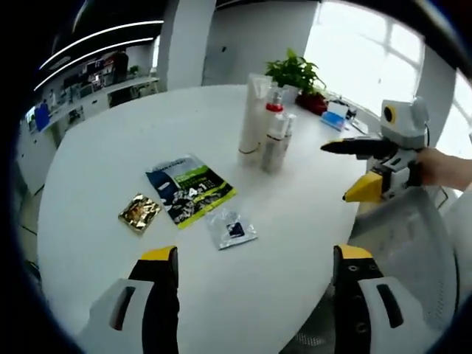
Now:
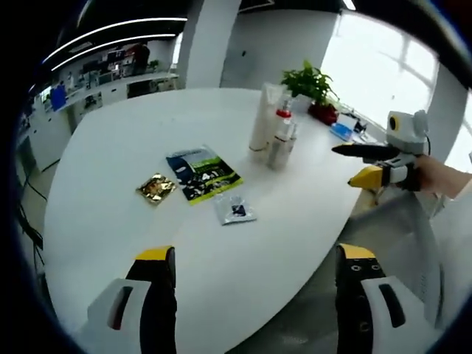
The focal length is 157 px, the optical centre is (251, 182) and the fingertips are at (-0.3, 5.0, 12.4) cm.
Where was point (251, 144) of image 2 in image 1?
[240, 146]
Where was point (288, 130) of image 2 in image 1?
[282, 127]
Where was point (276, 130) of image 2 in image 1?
[269, 128]
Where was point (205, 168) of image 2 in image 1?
[191, 181]
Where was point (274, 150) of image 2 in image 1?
[268, 150]
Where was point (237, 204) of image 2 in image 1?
[233, 222]
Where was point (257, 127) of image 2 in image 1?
[246, 126]
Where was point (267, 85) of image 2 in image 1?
[253, 78]
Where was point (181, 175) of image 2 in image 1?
[165, 193]
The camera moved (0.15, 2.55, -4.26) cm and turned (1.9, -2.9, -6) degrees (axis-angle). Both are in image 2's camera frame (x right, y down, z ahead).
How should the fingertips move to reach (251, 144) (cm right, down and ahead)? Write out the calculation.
Same point in image 1: (240, 146)
Lens distortion: small
Without the rotation = (240, 146) rotated by (-1.9, 2.9, 6) degrees = (252, 151)
Disparity in y = 151 - 144 = 7 px, too small to triangulate
Depth ~ 35.2 cm
Right of the camera ~ -0.2 cm
Down from the camera ~ -8.7 cm
From the fingertips = (right, down, depth) - fingertips = (-0.2, -8.7, 35.2) - (-0.3, 5.0, 12.4) = (0.1, -13.7, 22.8) cm
Between the fingers? no
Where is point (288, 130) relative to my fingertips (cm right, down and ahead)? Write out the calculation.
Same point in image 1: (282, 127)
Lens distortion: small
Without the rotation = (282, 127) rotated by (-1.9, 2.9, 6) degrees = (295, 136)
Disparity in x = 295 - 288 = 7 px, too small to triangulate
Depth ~ 30.7 cm
Right of the camera ~ 7.7 cm
Down from the camera ~ -10.6 cm
From the fingertips = (right, down, depth) - fingertips = (7.7, -10.6, 30.7) - (-0.3, 5.0, 12.4) = (8.0, -15.6, 18.3) cm
Between the fingers? no
